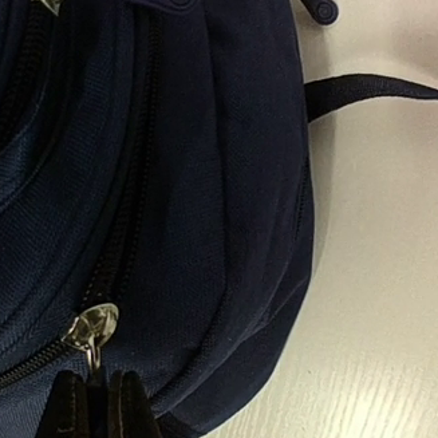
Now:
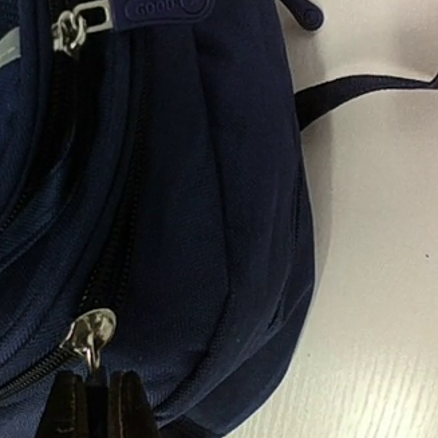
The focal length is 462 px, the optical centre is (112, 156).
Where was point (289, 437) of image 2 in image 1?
out of view
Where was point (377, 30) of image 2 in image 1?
[389, 30]
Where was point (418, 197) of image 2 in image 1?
[423, 208]
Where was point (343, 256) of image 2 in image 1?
[341, 264]
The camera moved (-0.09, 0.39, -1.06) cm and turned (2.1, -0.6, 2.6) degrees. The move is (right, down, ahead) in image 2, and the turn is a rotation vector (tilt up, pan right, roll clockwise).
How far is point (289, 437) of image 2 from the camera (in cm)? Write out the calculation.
In image 1: out of view, so can't triangulate
Estimated depth ≈ 19.3 cm
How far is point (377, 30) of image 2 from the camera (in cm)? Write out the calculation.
In image 1: (389, 30)
Lens distortion: too large to triangulate
Estimated depth ≈ 20.3 cm
